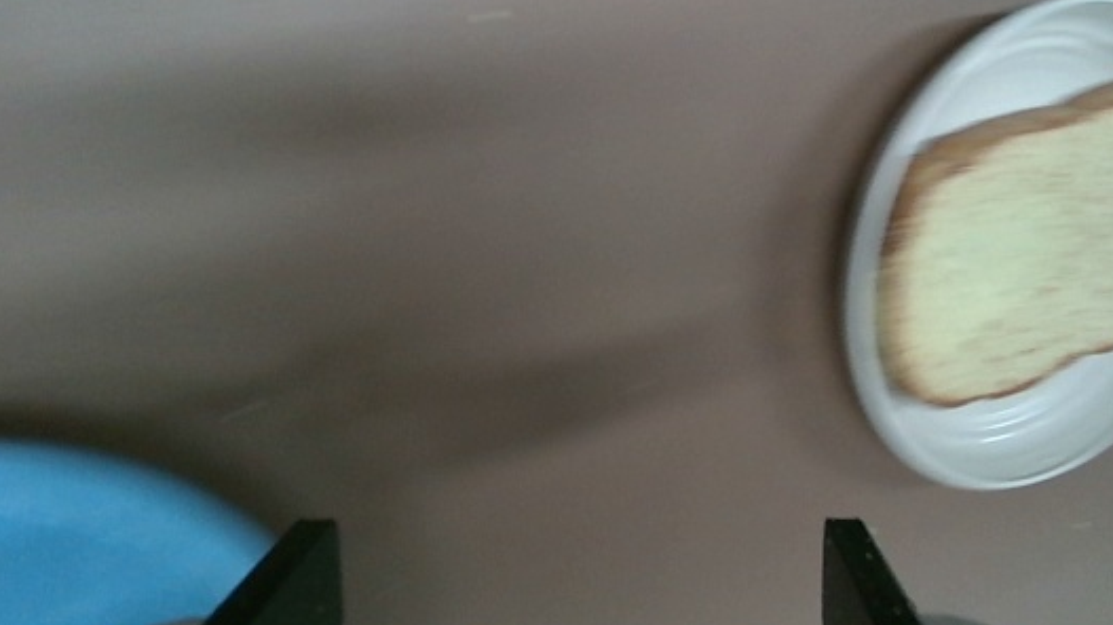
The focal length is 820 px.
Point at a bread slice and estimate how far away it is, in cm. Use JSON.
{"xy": [1021, 248], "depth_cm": 31.8}
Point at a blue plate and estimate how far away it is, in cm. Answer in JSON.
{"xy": [83, 550], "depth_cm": 22.3}
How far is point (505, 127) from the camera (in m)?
0.247
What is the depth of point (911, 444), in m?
0.323
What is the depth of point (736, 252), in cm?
28.8
